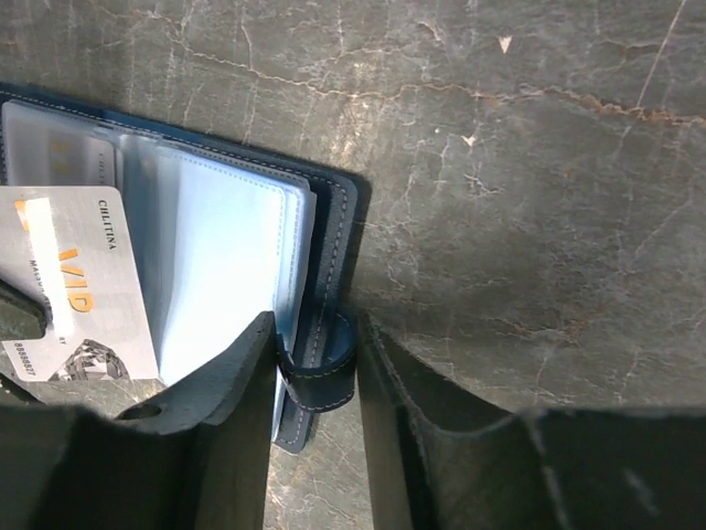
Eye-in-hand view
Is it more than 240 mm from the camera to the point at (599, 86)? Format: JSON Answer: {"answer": false}
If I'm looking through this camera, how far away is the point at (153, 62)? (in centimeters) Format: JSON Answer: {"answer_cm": 15.6}
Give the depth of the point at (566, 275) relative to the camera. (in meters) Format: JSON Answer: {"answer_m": 0.128}
